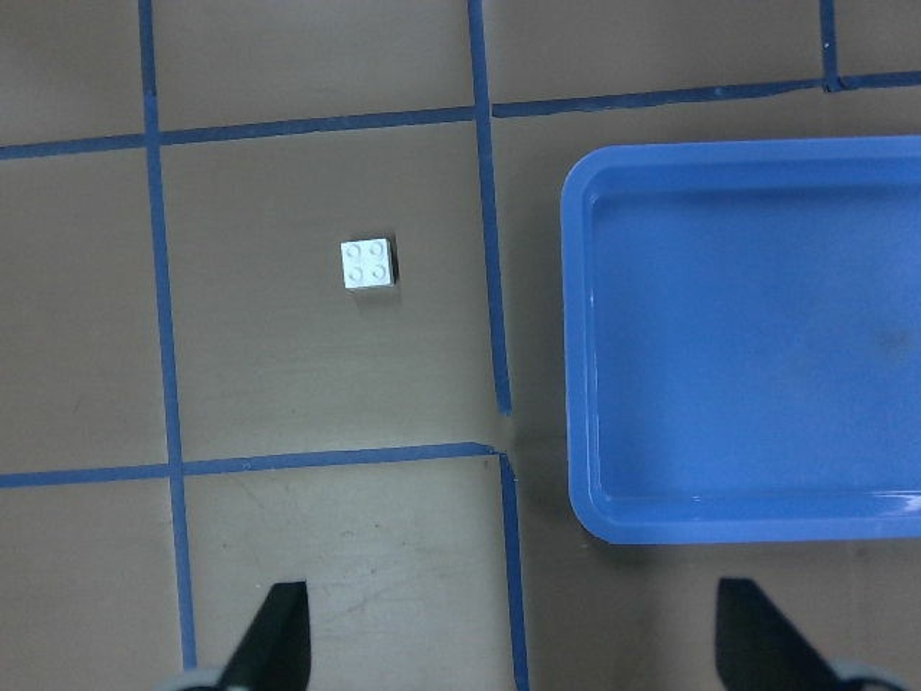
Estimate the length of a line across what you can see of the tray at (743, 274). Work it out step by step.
Real size ≈ 26.5 cm
Opposite edges: (740, 142), (750, 540)
Size in the image = √((750 - 740)² + (540 - 142)²) = 398 px
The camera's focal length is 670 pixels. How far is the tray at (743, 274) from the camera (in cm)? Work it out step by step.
Depth = focal length · real size / size in the image = 670 · 26.5 / 398 = 44.6 cm
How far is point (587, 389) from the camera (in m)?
0.462
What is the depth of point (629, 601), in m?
0.476
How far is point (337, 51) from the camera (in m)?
0.484
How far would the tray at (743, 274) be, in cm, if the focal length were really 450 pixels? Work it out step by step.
Depth = focal length · real size / size in the image = 450 · 26.5 / 398 = 30.0 cm
